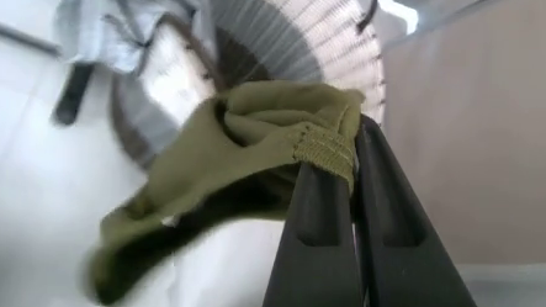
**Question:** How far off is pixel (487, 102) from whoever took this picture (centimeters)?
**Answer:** 106.8 cm or so.

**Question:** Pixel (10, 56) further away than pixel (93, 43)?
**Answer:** Yes.

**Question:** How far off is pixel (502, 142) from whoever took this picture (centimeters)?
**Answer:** The camera is 100.1 cm from pixel (502, 142).

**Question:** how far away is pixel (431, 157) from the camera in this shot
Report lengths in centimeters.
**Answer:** Estimated at 115.7 cm.

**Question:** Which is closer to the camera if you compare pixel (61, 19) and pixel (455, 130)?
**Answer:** Pixel (61, 19), it seems.

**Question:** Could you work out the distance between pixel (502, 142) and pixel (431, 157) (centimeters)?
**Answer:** About 20.7 cm.

